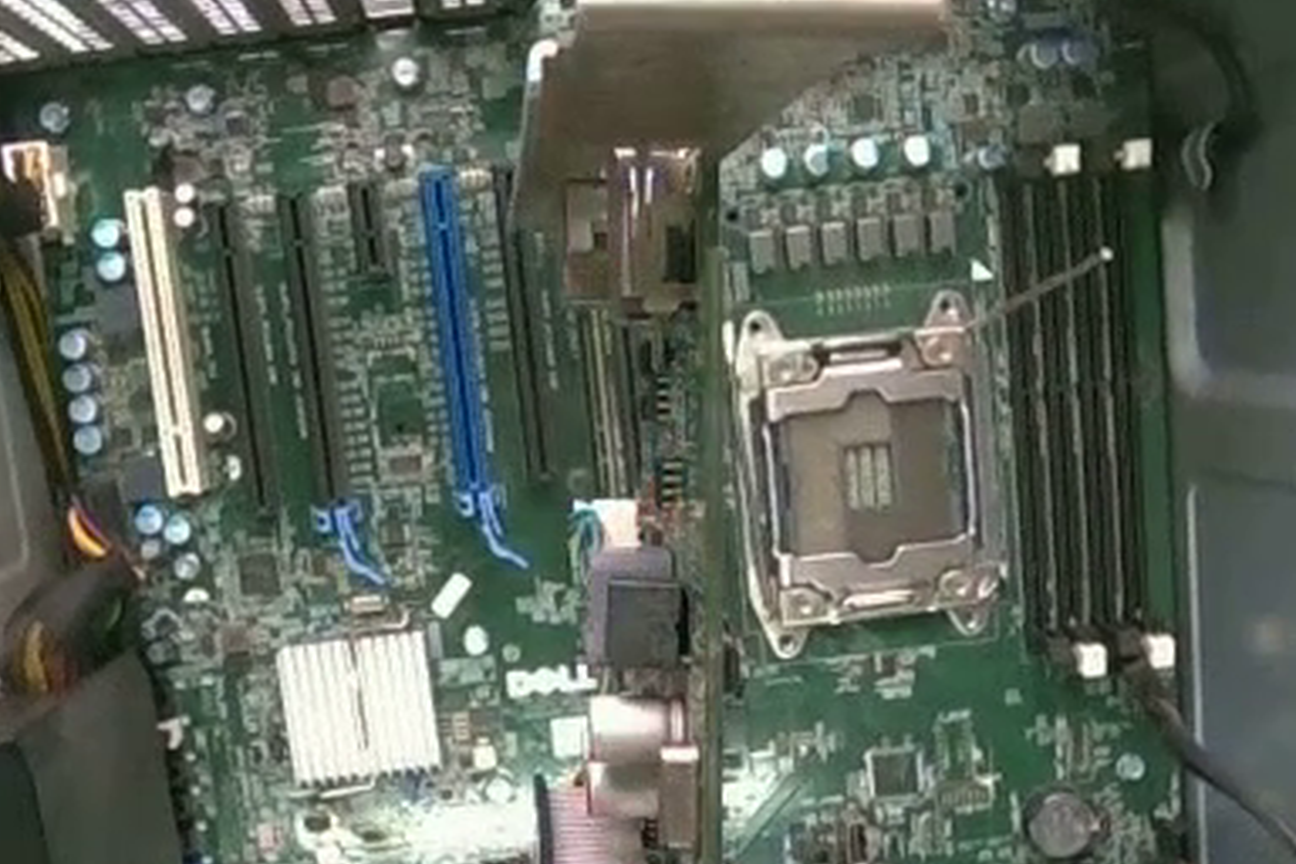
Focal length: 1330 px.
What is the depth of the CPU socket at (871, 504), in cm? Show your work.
Physical size ≈ 8.3 cm
Edges: (854, 335), (883, 614)
Size in pixels = √((883 - 854)² + (614 - 335)²) = 281 px
Depth = focal length · physical size / size in pixels = 1330 · 8.3 / 281 = 39.3 cm
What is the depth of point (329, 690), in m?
0.39
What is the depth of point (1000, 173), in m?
0.38
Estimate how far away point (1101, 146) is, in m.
0.37
